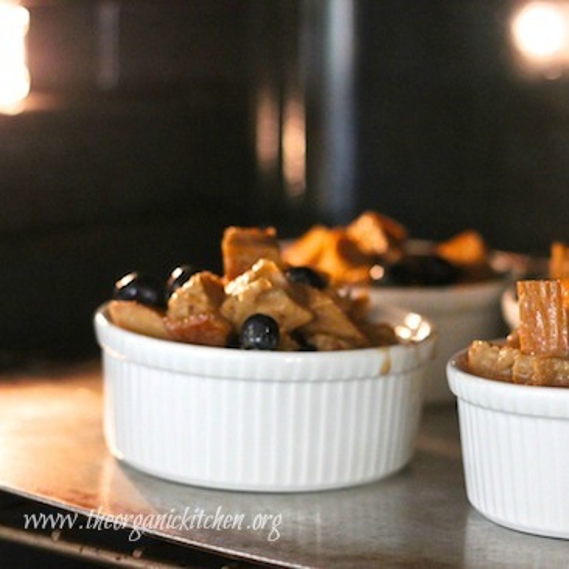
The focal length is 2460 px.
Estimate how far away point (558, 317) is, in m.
0.707
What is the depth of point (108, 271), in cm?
95.8
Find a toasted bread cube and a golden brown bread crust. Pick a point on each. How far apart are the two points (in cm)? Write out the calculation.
Toasted bread cube: at (263, 299), depth: about 75.5 cm
Golden brown bread crust: at (247, 249), depth: about 78.9 cm
Offset in the image plane: about 1.7 cm
Depth offset = 78.9 - 75.5 = 3.4 cm
Straight-line distance = sqrt(offset in the image plane^2 + depth offset^2) = sqrt(1.7^2 + 3.4^2) = 3.8 cm
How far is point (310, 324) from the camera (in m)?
0.766
